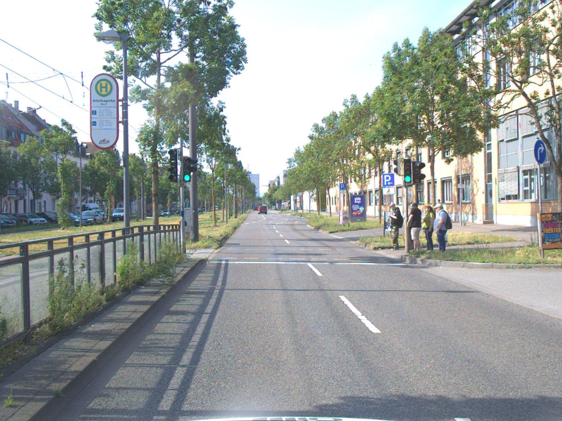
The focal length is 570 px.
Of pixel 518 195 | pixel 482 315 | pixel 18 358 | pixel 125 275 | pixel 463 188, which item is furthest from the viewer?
pixel 463 188

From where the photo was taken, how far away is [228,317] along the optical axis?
823cm

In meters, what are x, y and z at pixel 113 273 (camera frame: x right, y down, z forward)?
(-2.68, 0.96, 9.00)

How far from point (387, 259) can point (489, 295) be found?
7.81 metres

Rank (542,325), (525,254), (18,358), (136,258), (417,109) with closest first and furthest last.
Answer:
(18,358), (542,325), (136,258), (525,254), (417,109)

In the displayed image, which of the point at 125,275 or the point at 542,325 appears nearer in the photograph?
the point at 542,325

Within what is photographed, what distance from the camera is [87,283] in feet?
21.4

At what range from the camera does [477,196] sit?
130 feet

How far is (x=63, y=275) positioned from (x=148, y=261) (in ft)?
18.5

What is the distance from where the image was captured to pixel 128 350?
6.21 meters

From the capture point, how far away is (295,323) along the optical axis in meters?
7.72

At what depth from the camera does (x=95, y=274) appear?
7.85 meters

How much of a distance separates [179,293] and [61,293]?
4501mm

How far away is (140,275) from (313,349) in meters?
4.45

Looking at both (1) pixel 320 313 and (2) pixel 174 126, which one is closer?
(1) pixel 320 313

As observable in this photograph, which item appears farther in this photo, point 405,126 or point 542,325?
point 405,126

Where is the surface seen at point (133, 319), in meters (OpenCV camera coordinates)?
(-1.88, 1.33, 7.21)

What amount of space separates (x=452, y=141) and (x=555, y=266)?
53.0 ft

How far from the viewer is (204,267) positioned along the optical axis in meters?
14.8

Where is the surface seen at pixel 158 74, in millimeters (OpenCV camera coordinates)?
(-3616, -3824, 16614)

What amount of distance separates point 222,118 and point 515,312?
2104 cm

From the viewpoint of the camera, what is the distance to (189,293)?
1041 centimetres

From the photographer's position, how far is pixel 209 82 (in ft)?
56.6
